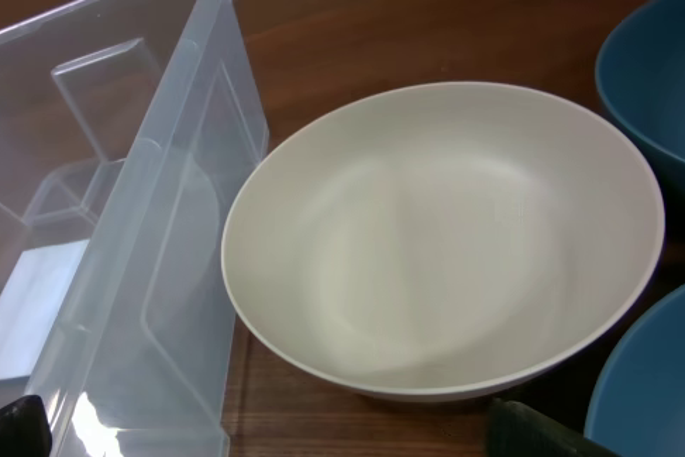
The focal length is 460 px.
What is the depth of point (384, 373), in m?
0.220
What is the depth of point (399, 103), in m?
0.296
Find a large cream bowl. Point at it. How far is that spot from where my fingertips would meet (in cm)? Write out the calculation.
Where the fingertips would meet: pixel (278, 420), depth: about 9.5 cm
Large cream bowl: pixel (437, 241), depth: about 26.1 cm
Ahead = object depth - fingertip depth = 26.1 - 9.5 = 16.6 cm
Right of the fingertips: about 9.1 cm
Down from the fingertips: about -4.1 cm
Total distance = sqrt(ahead^2 + right^2 + down^2) = sqrt(16.6^2 + 9.1^2 + (-4.1)^2) = 19.4 cm
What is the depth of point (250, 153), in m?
0.325
